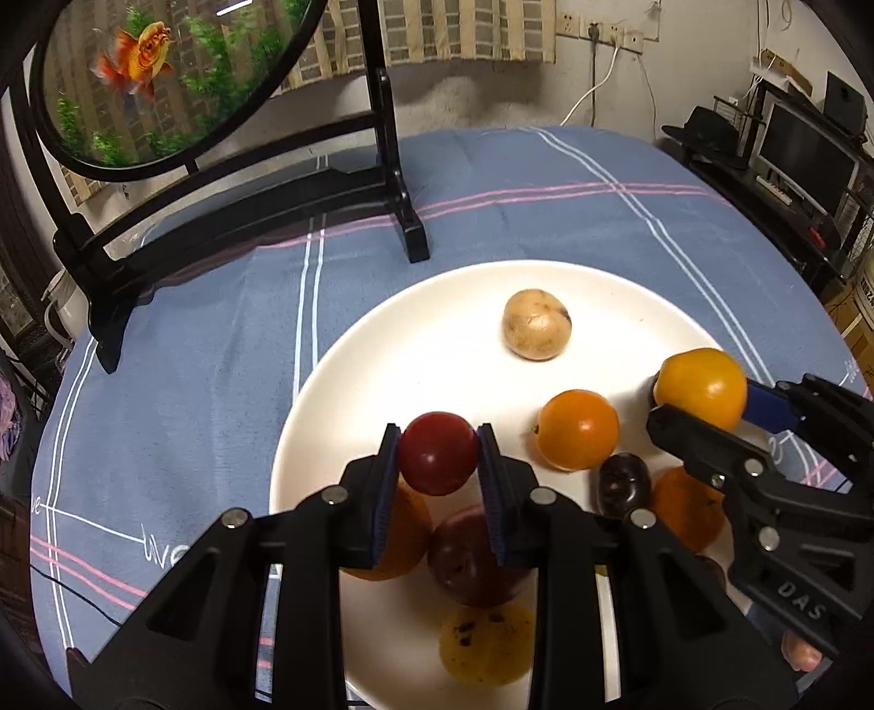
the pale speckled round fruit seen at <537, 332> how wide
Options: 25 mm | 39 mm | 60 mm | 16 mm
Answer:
39 mm
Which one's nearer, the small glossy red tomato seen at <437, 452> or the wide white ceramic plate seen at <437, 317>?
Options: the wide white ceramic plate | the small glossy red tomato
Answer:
the small glossy red tomato
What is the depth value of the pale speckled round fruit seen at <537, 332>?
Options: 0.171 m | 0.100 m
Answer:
0.171 m
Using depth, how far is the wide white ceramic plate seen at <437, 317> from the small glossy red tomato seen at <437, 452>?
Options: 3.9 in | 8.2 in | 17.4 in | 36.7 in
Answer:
3.9 in
